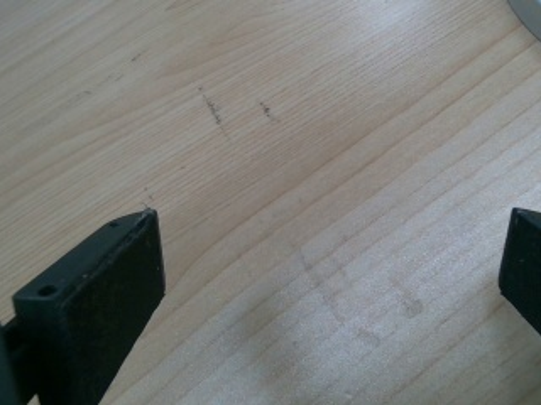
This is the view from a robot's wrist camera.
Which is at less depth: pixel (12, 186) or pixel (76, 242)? pixel (76, 242)
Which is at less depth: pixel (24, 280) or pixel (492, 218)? pixel (492, 218)
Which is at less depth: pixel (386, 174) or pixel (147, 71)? pixel (386, 174)
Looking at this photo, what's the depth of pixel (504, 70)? roughly 13.5 cm
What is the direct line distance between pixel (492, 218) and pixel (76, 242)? roughly 16.3 cm
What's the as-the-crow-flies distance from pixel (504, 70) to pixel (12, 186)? roughly 23.3 cm
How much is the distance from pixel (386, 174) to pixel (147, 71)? roughly 14.3 cm
